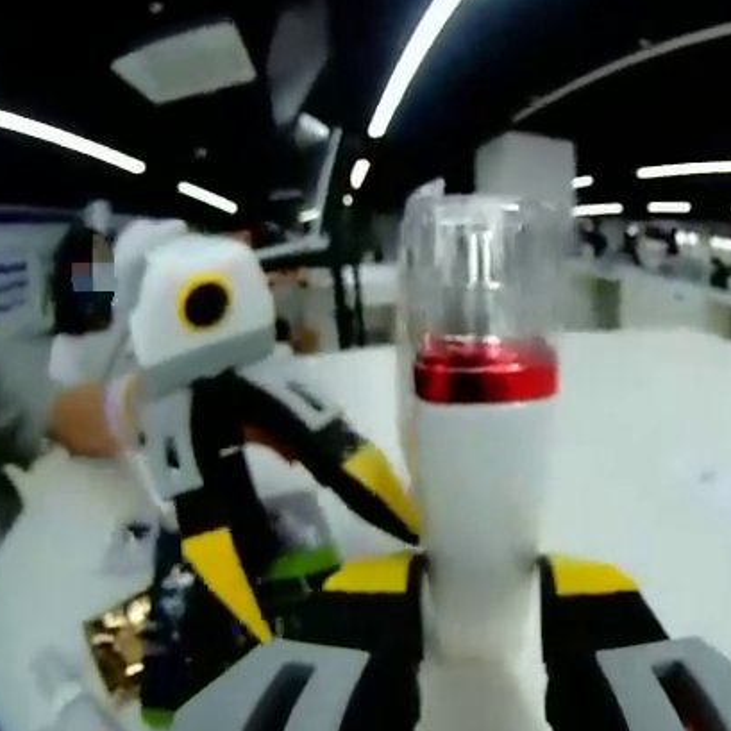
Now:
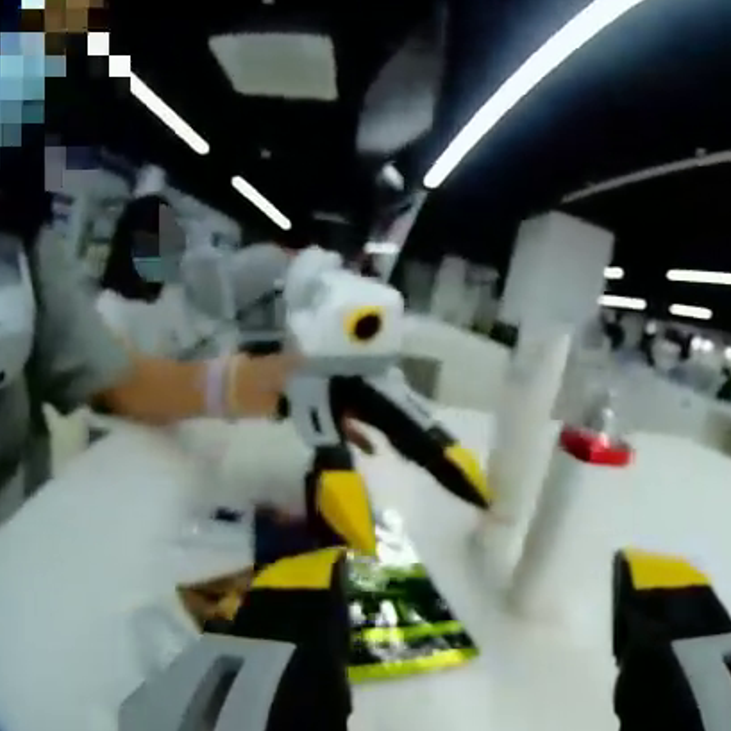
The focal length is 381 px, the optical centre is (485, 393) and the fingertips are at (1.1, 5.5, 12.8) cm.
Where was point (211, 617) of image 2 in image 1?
[110, 652]
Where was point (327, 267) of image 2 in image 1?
[159, 239]
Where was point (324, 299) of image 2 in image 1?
[144, 282]
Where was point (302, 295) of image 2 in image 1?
[132, 284]
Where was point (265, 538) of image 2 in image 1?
[167, 550]
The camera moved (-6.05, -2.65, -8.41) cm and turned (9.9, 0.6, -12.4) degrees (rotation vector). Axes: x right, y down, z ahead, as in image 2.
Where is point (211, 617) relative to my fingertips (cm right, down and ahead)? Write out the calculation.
Same point in image 1: (110, 652)
Lens distortion: too large to triangulate
Depth ≈ 14.2 cm
Right of the camera ≈ -15.3 cm
Down from the camera ≈ 12.5 cm
From the fingertips = (right, down, depth) - fingertips = (-15.3, 12.5, 14.2) - (1.1, 5.5, 12.8) = (-16.4, 7.0, 1.4) cm
Is that point where the fingertips would close? no
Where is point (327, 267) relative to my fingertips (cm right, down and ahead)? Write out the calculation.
Same point in image 1: (159, 239)
Lens distortion: too large to triangulate
Depth ≈ 24.4 cm
Right of the camera ≈ -11.2 cm
Down from the camera ≈ -9.0 cm
From the fingertips = (right, down, depth) - fingertips = (-11.2, -9.0, 24.4) - (1.1, 5.5, 12.8) = (-12.3, -14.5, 11.6) cm
Is that point where the fingertips would close? no
